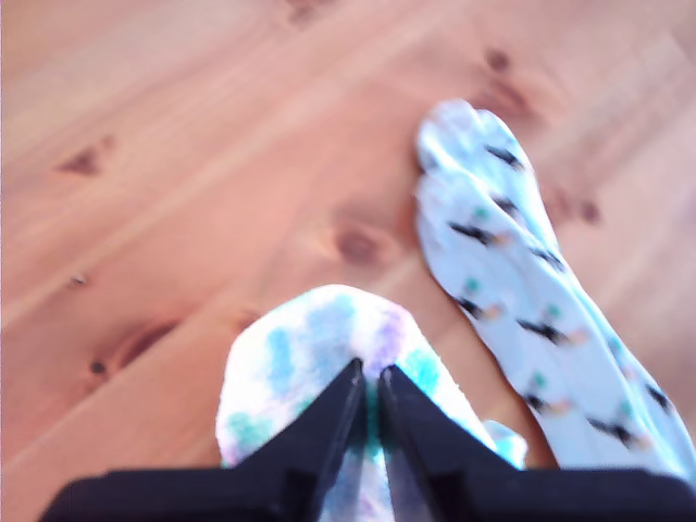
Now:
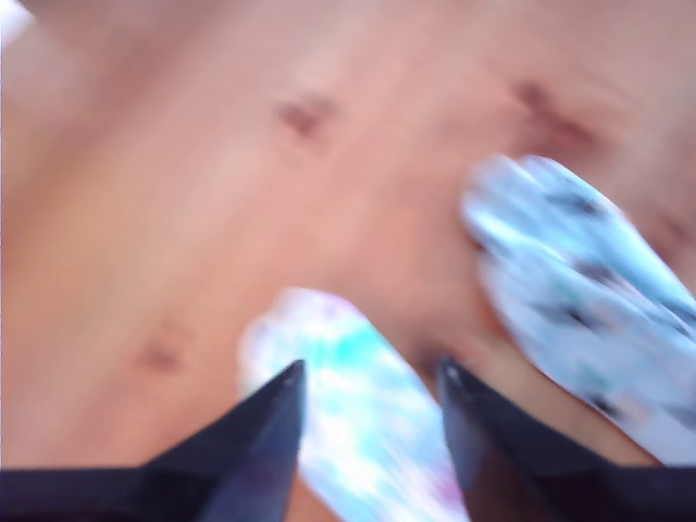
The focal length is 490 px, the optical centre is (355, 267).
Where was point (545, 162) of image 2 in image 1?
[496, 120]
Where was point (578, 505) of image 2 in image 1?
on the gripper
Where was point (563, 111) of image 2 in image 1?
[517, 84]
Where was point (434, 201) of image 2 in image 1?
[397, 120]
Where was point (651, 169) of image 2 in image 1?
[563, 154]
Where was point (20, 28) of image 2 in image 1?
out of view
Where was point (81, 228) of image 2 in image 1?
out of view
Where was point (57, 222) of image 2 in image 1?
out of view
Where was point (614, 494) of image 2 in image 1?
on the gripper
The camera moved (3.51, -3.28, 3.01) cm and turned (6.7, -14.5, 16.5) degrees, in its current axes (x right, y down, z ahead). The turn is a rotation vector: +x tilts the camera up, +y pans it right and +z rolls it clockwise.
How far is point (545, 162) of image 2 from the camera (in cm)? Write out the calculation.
Same point in image 1: (496, 120)
Lens distortion: small
Corrected for the turn = (496, 120) rotated by (-6.7, 14.5, -16.5) degrees = (590, 115)
Disparity in y = 115 - 162 = -47 px
Pixels from centre = 115 - 267 = -152 px
Depth = (focal length × move down - pixels from centre × move ahead) / disparity = (490 × (-3.28) - (-152) × 3.01) / (-47) = (-1607.2 - (-457.52)) / (-47) = -1149.68 / (-47) = 24.5 cm
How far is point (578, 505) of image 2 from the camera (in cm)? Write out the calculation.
Same point in image 1: it moves with the camera, so can't triangulate
Estimated depth ≈ 6.3 cm
